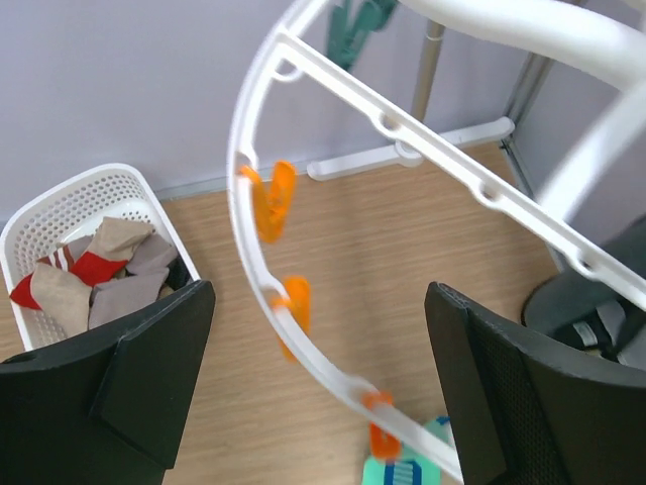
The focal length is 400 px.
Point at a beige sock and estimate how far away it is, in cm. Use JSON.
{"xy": [59, 292], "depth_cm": 51.8}
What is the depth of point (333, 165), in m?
0.69
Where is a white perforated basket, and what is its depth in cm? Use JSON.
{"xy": [68, 212], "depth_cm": 66.6}
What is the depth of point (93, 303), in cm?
53.3
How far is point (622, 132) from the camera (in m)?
0.19
